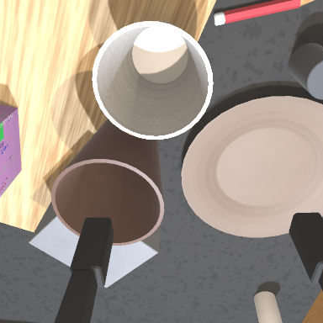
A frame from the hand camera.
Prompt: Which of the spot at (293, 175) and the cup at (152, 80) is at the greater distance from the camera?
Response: spot at (293, 175)

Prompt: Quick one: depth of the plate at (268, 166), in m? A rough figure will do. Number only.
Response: 0.33

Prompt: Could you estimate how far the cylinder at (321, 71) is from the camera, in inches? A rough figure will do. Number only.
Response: 9

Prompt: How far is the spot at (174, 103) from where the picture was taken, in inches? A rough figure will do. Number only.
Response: 10

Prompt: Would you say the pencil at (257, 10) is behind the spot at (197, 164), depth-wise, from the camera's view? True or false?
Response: false

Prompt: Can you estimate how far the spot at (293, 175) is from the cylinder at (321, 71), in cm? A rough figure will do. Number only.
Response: 14

